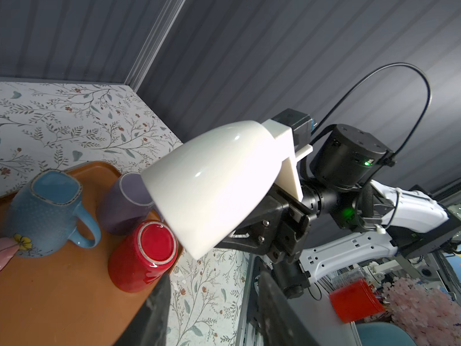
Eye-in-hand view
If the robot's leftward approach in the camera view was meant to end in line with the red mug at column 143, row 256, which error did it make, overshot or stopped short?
stopped short

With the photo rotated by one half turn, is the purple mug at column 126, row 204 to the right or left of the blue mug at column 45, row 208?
left

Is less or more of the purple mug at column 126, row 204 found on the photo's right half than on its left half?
less

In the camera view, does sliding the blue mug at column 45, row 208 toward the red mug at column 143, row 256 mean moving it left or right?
right

